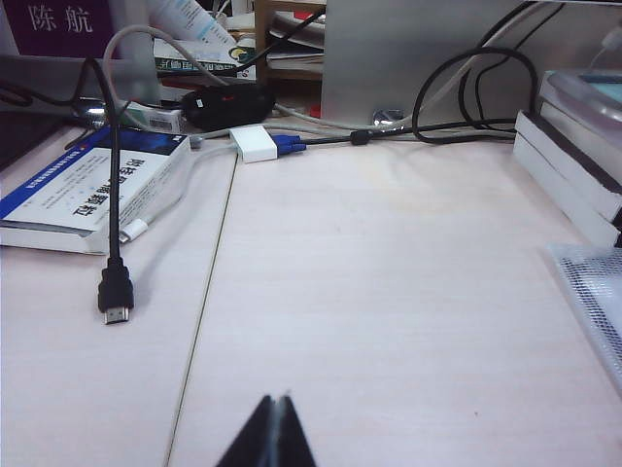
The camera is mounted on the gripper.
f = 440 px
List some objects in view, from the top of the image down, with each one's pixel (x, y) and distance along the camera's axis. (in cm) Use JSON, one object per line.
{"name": "black cable", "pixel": [508, 17], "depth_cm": 48.3}
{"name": "purple name card", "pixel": [76, 28], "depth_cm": 47.4}
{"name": "white cable", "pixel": [118, 37], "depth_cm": 44.7}
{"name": "black cable", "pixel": [27, 96], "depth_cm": 51.3}
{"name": "black cable", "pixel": [357, 134], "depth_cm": 52.6}
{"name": "white book", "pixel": [605, 153], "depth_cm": 39.5}
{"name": "stack of books", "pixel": [577, 166], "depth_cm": 40.5}
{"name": "white book", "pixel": [600, 189], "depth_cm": 37.3}
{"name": "white book", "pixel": [64, 206], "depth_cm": 34.3}
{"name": "white cable", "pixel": [140, 225], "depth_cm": 35.7}
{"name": "white book", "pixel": [593, 226], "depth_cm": 38.1}
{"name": "clear mesh plastic pouch", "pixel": [592, 276], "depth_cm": 34.5}

